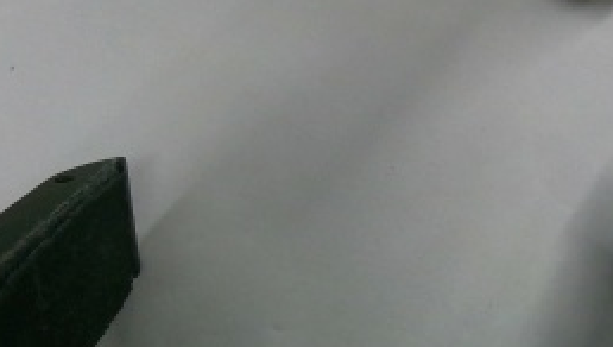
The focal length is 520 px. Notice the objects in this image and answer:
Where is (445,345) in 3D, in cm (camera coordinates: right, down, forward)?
(2.5, 3.1, 9.4)

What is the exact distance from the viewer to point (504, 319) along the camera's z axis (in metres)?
0.10

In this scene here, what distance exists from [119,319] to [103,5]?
74mm

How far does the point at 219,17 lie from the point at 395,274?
0.07m

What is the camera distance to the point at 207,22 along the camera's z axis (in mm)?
123

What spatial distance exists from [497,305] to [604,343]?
0.066 feet

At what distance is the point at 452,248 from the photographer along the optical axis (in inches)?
3.94

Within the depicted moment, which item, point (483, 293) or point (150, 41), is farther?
point (150, 41)

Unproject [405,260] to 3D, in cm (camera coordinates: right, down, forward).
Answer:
(1.9, 1.7, 10.0)

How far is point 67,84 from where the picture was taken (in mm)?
118

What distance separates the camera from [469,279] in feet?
0.32

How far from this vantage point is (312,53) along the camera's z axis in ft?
0.39

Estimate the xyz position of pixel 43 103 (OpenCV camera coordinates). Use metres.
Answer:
(-0.058, -0.016, 0.117)

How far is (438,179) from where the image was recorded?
0.10m

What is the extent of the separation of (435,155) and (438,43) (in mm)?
29

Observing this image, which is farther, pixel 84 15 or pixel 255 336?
pixel 84 15

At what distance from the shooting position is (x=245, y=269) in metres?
0.10

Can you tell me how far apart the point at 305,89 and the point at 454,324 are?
0.06 m

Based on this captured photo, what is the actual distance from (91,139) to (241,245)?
41 mm

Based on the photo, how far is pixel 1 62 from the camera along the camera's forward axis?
0.397 ft
